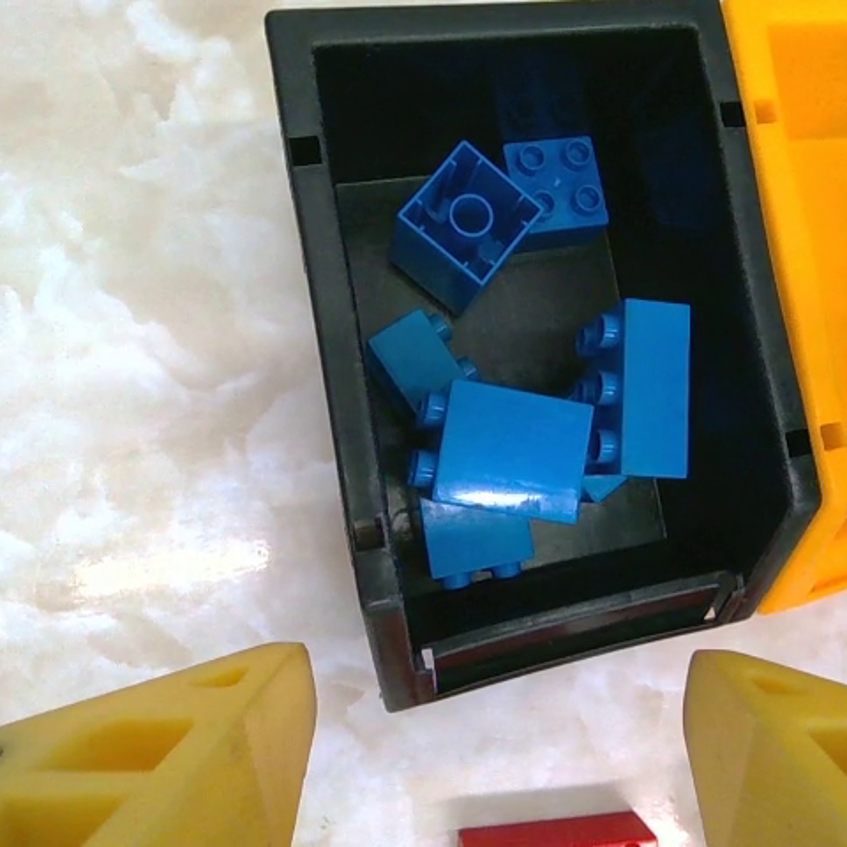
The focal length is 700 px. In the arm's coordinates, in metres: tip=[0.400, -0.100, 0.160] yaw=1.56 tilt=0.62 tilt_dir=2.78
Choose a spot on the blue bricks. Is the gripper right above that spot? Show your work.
Blue bricks: at (510, 450)
Spot straight below the gripper: (397, 582)
Error right in the picture ≈ 0.022 m
Error up in the picture ≈ 0.039 m
Picture right, in the arm's axes = (cos(yaw), sin(yaw)) = (cos(1.56), sin(1.56)) = (0.011, 1.000)
Picture up, in the arm's axes = (-sin(yaw), cos(yaw)) = (-1.000, 0.011)
Move = error right × picture right + error up × picture up = 0.022 × (0.011, 1.000) + 0.039 × (-1.000, 0.011) = (-0.039, 0.022) m
Target = tip + move = (0.400, -0.100) + (-0.039, 0.022) = (0.361, -0.078) m
Distance to move = √((-0.039)² + 0.022²) = 0.045 m
Lined up (within 0.02 m)? 0.045 ≥ 0.02, so no
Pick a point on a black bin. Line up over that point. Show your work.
Black bin: at (339, 265)
Spot straight below the gripper: (397, 582)
Error right in the picture ≈ -0.023 m
Error up in the picture ≈ 0.079 m
Picture right, in the arm's axes = (cos(yaw), sin(yaw)) = (cos(1.56), sin(1.56)) = (0.011, 1.000)
Picture up, in the arm's axes = (-sin(yaw), cos(yaw)) = (-1.000, 0.011)
Move = error right × picture right + error up × picture up = -0.023 × (0.011, 1.000) + 0.079 × (-1.000, 0.011) = (-0.079, -0.022) m
Target = tip + move = (0.400, -0.100) + (-0.079, -0.022) = (0.321, -0.122) m
Distance to move = √((-0.079)² + (-0.022)²) = 0.082 m
Lined up before moving (within 0.02 m)? 0.082 ≥ 0.02, so no
